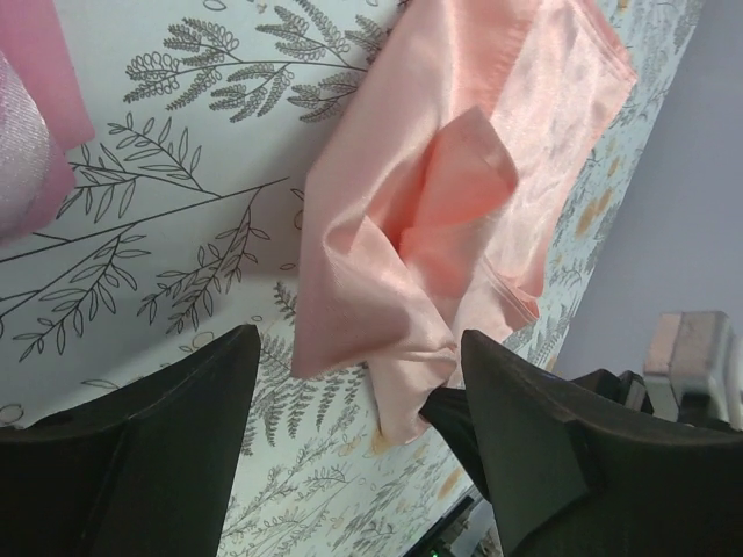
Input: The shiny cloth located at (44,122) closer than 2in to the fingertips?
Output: no
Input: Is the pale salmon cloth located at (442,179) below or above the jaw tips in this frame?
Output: above
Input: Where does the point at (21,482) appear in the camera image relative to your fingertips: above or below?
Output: below
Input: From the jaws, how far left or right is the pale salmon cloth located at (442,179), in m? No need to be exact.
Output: 0.03m right
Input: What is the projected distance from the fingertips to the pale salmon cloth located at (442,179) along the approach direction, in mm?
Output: roughly 59mm
